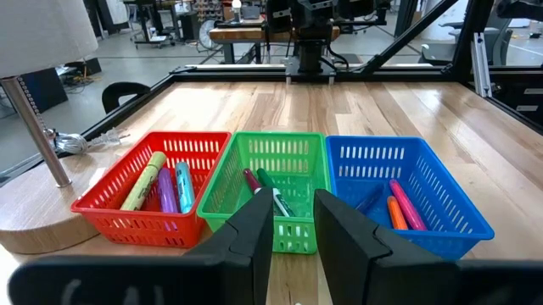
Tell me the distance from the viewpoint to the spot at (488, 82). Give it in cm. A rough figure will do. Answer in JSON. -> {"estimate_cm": 59}
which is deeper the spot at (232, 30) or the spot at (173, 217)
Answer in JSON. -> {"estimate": "spot at (232, 30)"}
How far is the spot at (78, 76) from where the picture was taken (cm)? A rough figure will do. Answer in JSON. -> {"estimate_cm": 302}
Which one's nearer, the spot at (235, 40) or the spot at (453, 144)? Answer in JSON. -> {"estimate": "spot at (453, 144)"}
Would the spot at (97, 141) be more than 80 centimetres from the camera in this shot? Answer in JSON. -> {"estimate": false}
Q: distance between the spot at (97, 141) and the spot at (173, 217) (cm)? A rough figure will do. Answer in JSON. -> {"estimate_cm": 30}
